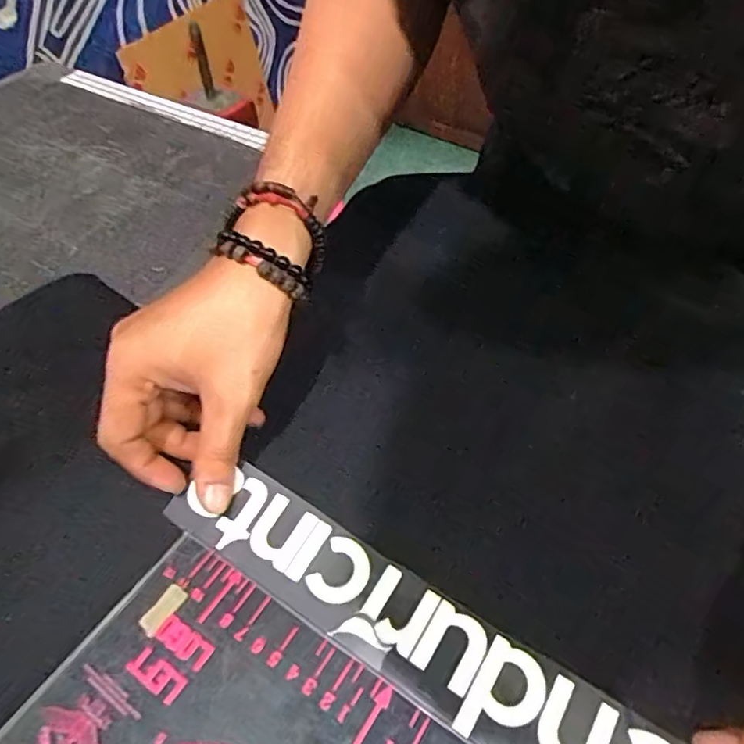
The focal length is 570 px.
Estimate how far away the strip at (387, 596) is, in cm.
26.3
